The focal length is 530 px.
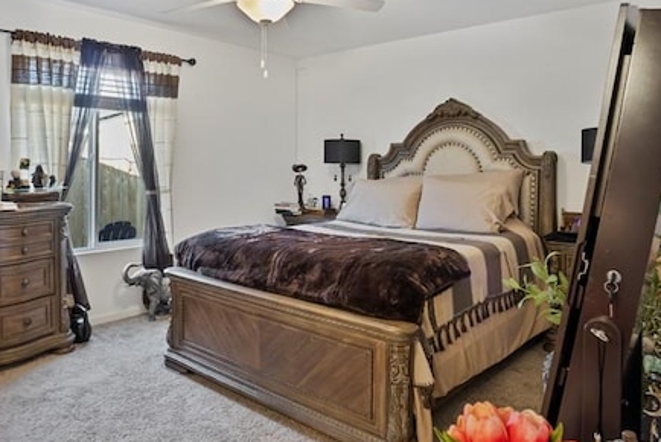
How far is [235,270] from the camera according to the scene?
301cm

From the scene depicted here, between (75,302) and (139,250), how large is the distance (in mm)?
822

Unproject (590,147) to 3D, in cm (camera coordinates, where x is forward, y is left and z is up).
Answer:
(369, -174, 50)

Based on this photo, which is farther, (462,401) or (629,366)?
(462,401)

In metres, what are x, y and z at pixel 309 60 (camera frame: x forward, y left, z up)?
(5.87, 0.23, 1.78)

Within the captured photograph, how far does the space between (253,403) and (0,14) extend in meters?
3.13

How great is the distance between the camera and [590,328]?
2.82ft

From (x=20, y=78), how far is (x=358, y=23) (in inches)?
105

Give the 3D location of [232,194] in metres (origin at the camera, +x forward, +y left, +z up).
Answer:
(5.29, 0.99, 0.27)

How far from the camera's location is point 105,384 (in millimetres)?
3105

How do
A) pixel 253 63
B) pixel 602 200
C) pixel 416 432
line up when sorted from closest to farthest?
pixel 602 200
pixel 416 432
pixel 253 63

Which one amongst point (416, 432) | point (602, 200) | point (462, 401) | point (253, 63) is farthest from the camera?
point (253, 63)

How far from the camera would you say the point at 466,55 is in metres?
4.73

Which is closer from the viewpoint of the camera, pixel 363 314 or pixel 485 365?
pixel 363 314

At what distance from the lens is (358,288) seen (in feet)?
8.04

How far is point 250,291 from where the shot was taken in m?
2.90

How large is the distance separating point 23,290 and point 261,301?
1.70 metres

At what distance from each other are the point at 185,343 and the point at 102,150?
1.95m

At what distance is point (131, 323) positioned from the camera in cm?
433

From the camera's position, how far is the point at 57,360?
346 cm

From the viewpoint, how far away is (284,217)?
213 inches

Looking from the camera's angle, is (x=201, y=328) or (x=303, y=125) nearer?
(x=201, y=328)

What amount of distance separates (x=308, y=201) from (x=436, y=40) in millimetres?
2118
